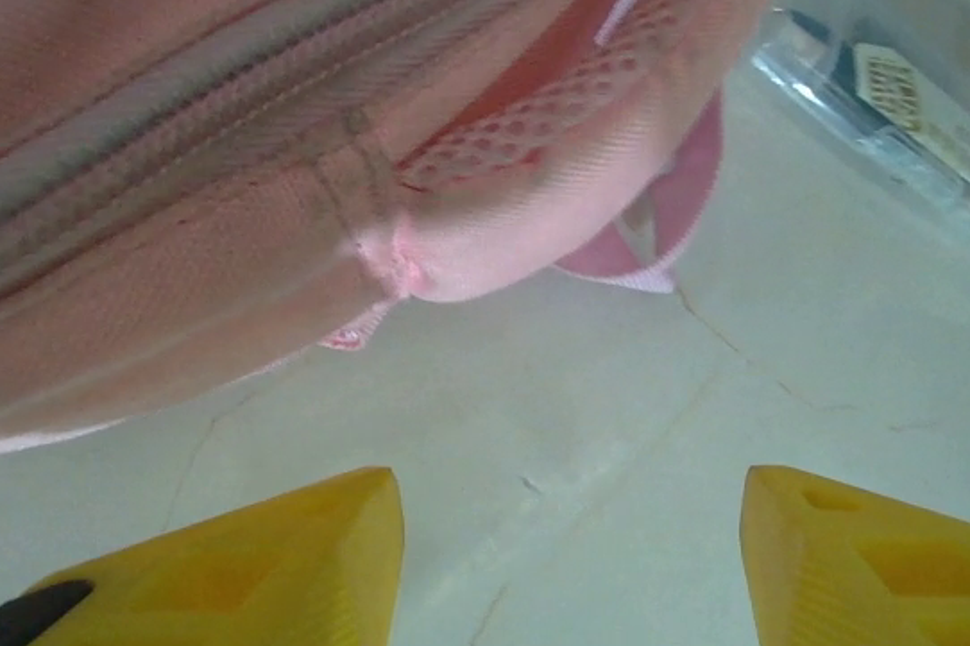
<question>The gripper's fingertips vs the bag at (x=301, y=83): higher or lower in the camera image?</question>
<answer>lower</answer>
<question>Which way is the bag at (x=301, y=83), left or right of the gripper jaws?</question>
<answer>left</answer>
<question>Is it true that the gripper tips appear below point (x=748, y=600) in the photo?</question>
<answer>no</answer>
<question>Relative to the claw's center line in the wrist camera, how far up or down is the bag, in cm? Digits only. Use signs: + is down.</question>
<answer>-5.5</answer>
